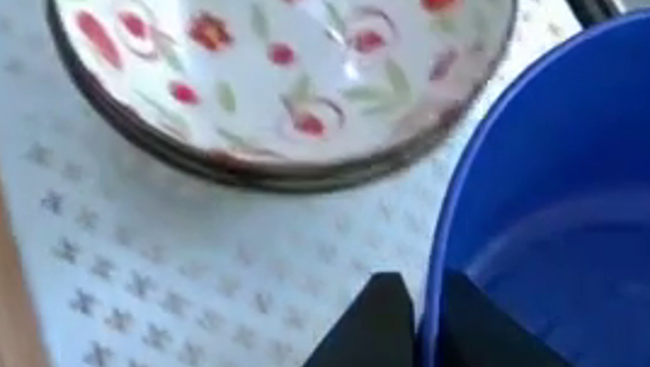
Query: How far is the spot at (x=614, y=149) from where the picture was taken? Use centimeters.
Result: Roughly 13.8 centimeters from the viewpoint.
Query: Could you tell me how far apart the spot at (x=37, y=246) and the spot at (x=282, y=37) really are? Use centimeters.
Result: Roughly 9.7 centimeters.
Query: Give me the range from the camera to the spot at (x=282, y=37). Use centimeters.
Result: Roughly 24.9 centimeters.
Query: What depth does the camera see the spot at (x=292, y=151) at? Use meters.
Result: Roughly 0.221 meters.
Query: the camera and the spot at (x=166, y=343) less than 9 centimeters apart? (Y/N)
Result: N
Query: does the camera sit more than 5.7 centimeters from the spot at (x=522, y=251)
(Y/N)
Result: Y
